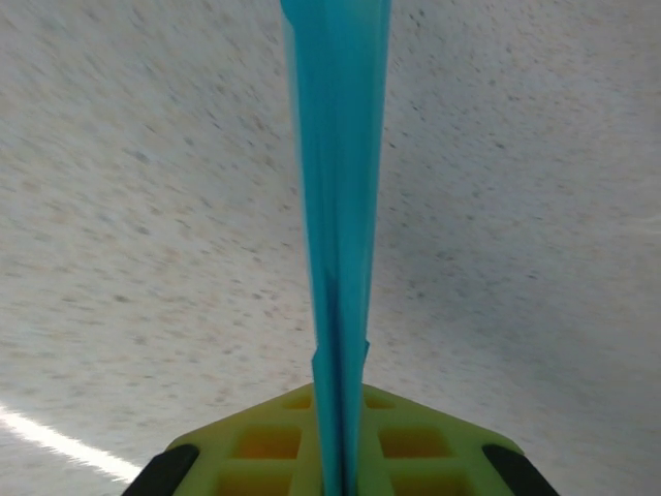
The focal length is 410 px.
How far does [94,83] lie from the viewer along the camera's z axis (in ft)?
0.666

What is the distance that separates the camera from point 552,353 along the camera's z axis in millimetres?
320

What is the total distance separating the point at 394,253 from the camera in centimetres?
26.7

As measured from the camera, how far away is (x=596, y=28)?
1.112 ft

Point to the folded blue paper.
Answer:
[336, 155]

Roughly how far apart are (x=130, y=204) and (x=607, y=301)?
0.373 m

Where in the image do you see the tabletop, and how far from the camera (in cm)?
[155,207], 21.4 cm

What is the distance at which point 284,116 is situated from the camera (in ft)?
0.786

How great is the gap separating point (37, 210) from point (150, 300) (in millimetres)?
68

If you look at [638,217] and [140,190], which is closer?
[140,190]

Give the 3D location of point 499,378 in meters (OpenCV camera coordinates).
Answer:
(0.125, 0.094, 0.300)

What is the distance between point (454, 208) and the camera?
285 millimetres

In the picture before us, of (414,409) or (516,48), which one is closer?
(414,409)

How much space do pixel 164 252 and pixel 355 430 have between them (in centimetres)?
17.7

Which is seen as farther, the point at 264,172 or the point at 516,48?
the point at 516,48

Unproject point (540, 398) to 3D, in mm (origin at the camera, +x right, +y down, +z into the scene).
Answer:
(164, 115, 315)

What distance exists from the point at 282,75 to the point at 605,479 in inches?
16.23

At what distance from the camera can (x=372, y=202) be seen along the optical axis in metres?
0.254

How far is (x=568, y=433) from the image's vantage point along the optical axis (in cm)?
32.6
